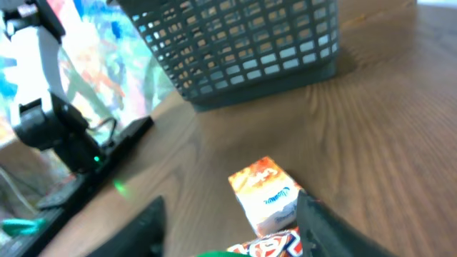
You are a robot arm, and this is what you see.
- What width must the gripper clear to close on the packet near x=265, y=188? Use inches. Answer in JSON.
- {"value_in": 2.1}
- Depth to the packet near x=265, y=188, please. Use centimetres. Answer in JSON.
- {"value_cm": 21.6}
